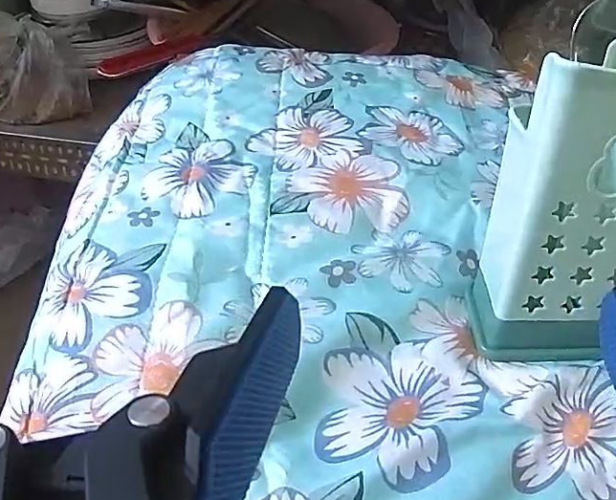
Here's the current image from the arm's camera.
Find the floral cloth and give the pixel. Answer: (354, 213)
